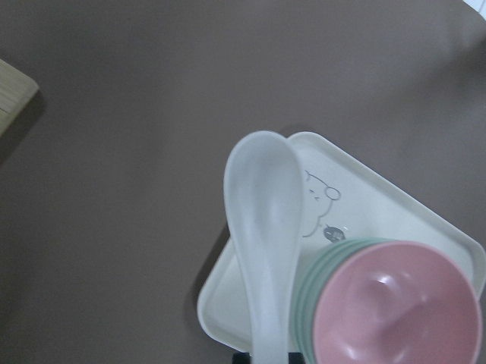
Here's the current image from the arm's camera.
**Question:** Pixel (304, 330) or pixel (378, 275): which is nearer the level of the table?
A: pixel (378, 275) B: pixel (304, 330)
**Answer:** A

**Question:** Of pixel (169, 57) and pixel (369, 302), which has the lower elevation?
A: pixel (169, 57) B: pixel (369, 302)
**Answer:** A

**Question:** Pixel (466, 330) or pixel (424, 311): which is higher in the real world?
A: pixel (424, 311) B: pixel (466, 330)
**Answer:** B

